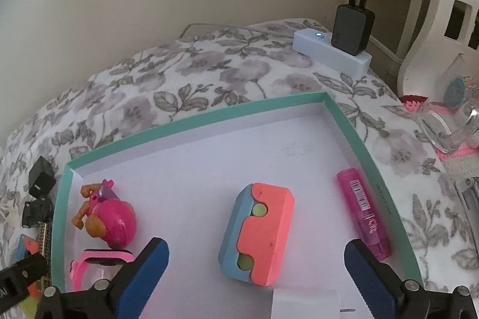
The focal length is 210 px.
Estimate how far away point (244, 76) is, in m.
0.26
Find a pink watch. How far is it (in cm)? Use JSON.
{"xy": [104, 257], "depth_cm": 12.7}
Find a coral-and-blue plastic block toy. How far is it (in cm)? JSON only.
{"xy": [255, 237], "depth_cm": 13.8}
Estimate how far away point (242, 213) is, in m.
0.15
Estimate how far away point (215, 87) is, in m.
0.25
